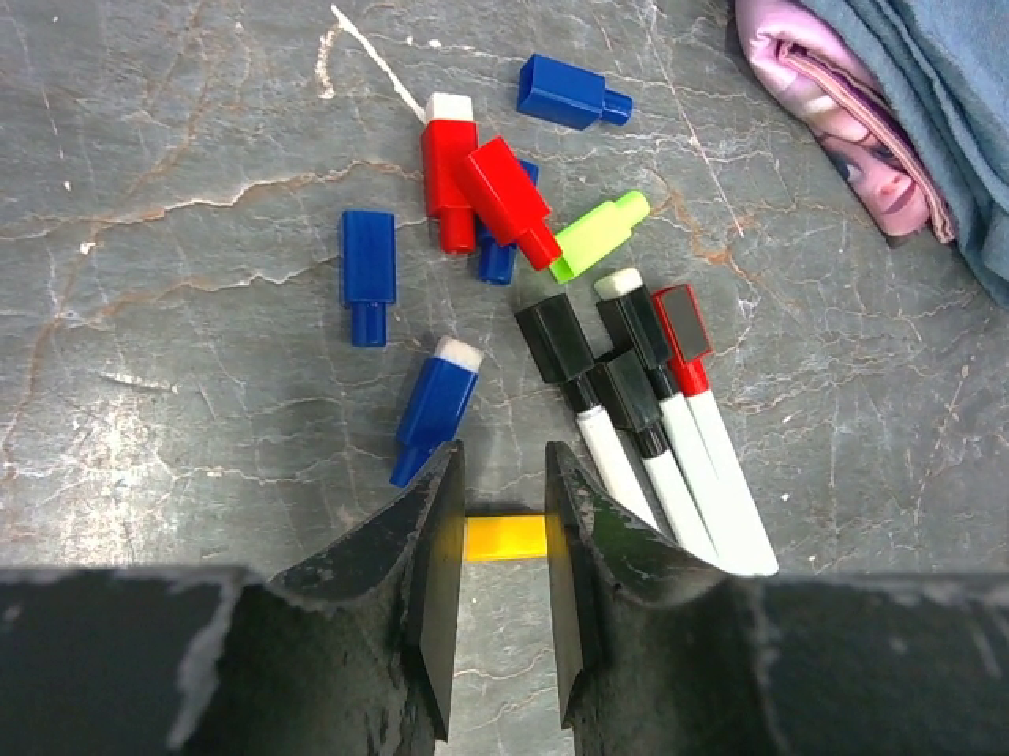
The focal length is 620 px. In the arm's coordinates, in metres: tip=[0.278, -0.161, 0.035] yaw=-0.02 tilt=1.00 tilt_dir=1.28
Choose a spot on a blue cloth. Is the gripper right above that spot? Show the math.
Blue cloth: at (937, 54)
Where the gripper would land: (472, 452)
Error right in the image ≈ 0.140 m
Error up in the image ≈ 0.122 m
Image right, in the arm's axes = (cos(yaw), sin(yaw)) = (cos(-0.02), sin(-0.02)) = (1.000, -0.020)
Image up, in the arm's axes = (-sin(yaw), cos(yaw)) = (0.020, 1.000)
Move = error right × image right + error up × image up = 0.140 × (1.000, -0.020) + 0.122 × (0.020, 1.000) = (0.142, 0.119) m
Goal = tip + move = (0.278, -0.161) + (0.142, 0.119) = (0.420, -0.042) m
Length of the move = √(0.142² + 0.119²) = 0.185 m
Lined up (within 0.02 m)? 0.185 ≥ 0.02, so no
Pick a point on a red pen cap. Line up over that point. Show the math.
Red pen cap: at (673, 303)
Where the gripper would land: (472, 452)
Error right in the image ≈ 0.059 m
Error up in the image ≈ 0.043 m
Image right, in the arm's axes = (cos(yaw), sin(yaw)) = (cos(-0.02), sin(-0.02)) = (1.000, -0.020)
Image up, in the arm's axes = (-sin(yaw), cos(yaw)) = (0.020, 1.000)
Move = error right × image right + error up × image up = 0.059 × (1.000, -0.020) + 0.043 × (0.020, 1.000) = (0.060, 0.042) m
Goal = tip + move = (0.278, -0.161) + (0.060, 0.042) = (0.338, -0.119) m
Length of the move = √(0.060² + 0.042²) = 0.073 m
Lined up already (within 0.02 m)? 0.073 ≥ 0.02, so no
